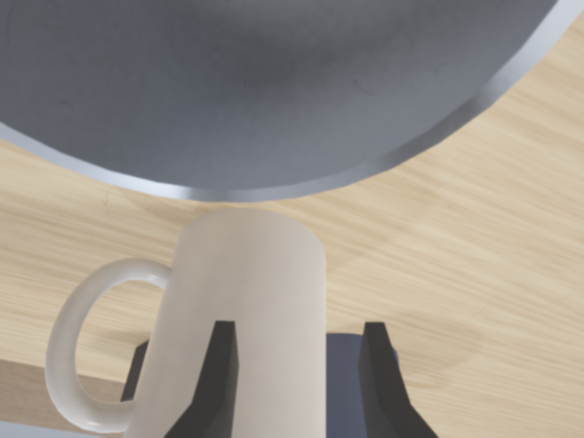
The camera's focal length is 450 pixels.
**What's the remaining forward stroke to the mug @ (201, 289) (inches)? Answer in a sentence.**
The remaining forward travel before the fingers are even with the mug @ (201, 289) is 2.1 inches.

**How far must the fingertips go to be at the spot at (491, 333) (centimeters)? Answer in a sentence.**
The gap between the jaw tips and the spot at (491, 333) is about 21.5 centimeters.

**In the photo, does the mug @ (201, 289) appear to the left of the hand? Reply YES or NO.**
YES

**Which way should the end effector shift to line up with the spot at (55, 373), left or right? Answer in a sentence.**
In the photo, the spot at (55, 373) is found to the left of the gripper.

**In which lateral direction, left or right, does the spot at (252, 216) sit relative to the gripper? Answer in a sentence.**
To reach the spot at (252, 216), the hand has to go left.

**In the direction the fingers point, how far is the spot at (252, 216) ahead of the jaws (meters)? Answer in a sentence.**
For the fingertips to be even with the spot at (252, 216), the arm must advance 0.088 meters.

